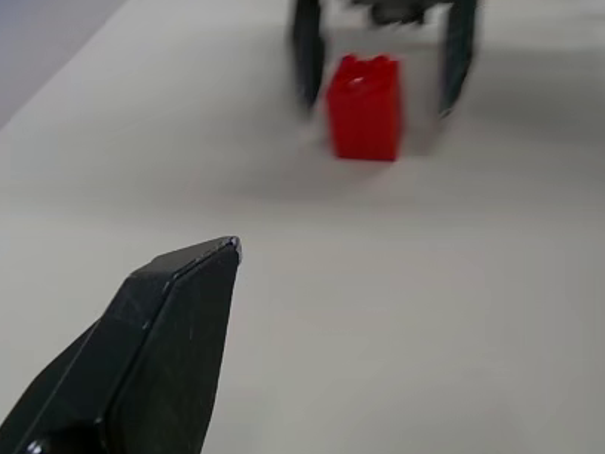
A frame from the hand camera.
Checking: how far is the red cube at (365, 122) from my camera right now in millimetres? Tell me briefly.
Maybe 263 mm.
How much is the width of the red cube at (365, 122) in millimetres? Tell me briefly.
Somewhere near 32 mm.
